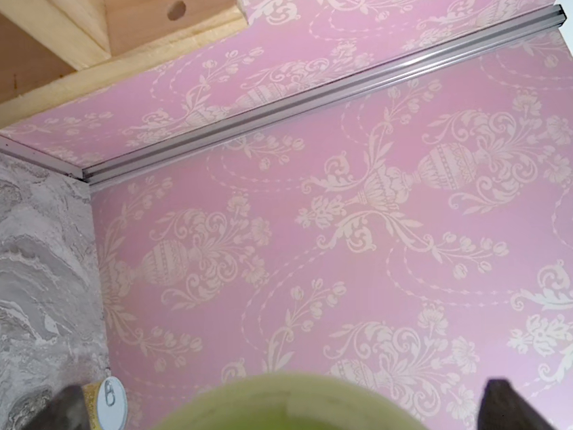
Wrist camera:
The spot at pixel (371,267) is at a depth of 82.5 centimetres.
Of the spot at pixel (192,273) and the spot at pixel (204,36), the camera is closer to the spot at pixel (204,36).
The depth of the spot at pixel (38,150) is 78.5 centimetres.
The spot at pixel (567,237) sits 76.2 centimetres from the camera.
